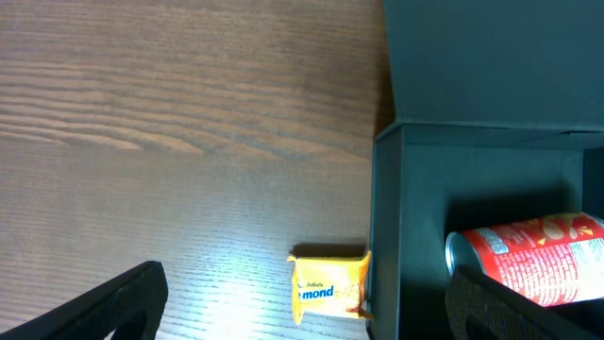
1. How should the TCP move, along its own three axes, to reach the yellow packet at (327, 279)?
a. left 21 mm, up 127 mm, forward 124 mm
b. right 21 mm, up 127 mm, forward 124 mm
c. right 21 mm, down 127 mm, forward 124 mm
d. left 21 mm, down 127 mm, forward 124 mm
c
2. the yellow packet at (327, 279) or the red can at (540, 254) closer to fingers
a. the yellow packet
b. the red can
a
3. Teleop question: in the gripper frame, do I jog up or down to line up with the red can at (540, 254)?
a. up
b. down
b
